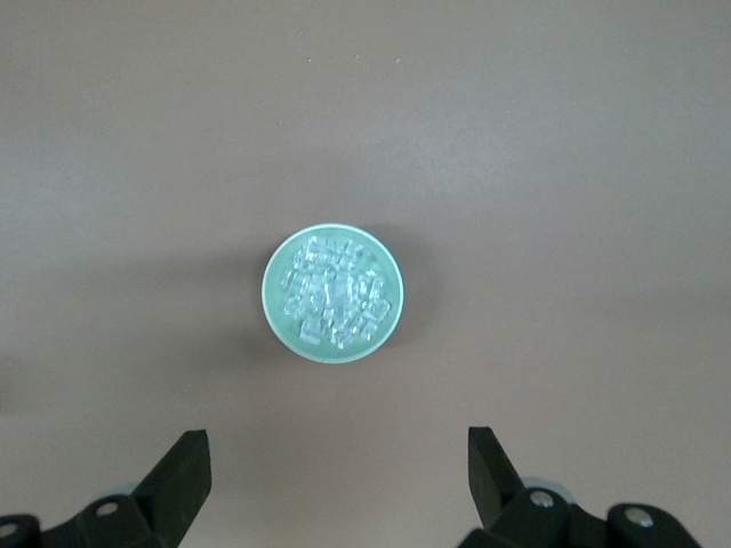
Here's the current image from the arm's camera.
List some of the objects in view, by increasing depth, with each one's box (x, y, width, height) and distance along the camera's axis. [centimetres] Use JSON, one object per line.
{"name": "mint green bowl", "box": [262, 224, 142, 140], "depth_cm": 44.0}
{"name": "clear ice cube", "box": [360, 321, 19, 20], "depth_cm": 44.1}
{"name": "clear ice cube", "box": [304, 236, 24, 24], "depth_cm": 44.1}
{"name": "clear ice cube", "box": [363, 299, 28, 23], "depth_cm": 44.3}
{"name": "clear ice cube", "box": [327, 239, 19, 16], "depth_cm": 44.3}
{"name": "clear ice cube", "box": [280, 269, 15, 21], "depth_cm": 44.4}
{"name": "clear ice cube", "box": [294, 257, 21, 16], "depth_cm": 44.5}
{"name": "clear ice cube", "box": [350, 314, 18, 22], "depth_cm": 44.6}
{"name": "clear ice cube", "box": [343, 240, 24, 23], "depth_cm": 44.7}
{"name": "clear ice cube", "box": [337, 255, 21, 16], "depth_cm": 44.7}
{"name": "clear ice cube", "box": [369, 274, 17, 26], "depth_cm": 44.7}
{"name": "clear ice cube", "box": [330, 330, 24, 20], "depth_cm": 44.7}
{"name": "clear ice cube", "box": [324, 272, 30, 36], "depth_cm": 44.9}
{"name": "clear ice cube", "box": [303, 283, 23, 32], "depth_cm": 45.0}
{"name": "clear ice cube", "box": [355, 273, 17, 27], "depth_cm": 45.0}
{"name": "clear ice cube", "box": [283, 295, 23, 25], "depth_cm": 45.0}
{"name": "clear ice cube", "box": [300, 316, 22, 29], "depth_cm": 45.1}

